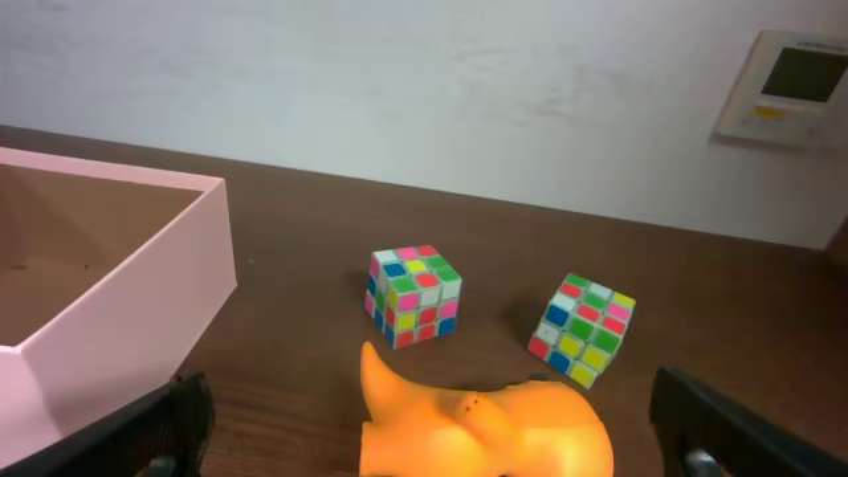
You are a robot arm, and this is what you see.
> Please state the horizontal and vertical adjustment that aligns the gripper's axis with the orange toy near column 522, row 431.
Right by 5.2 cm; down by 11.0 cm
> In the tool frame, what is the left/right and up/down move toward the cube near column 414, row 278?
Left by 0.6 cm; down by 9.4 cm
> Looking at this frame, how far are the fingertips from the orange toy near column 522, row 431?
About 15.0 cm
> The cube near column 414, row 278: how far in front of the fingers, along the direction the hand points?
About 21.3 cm
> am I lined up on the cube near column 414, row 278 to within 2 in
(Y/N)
N
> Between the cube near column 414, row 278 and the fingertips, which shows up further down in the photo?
The fingertips
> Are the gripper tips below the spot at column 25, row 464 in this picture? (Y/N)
N
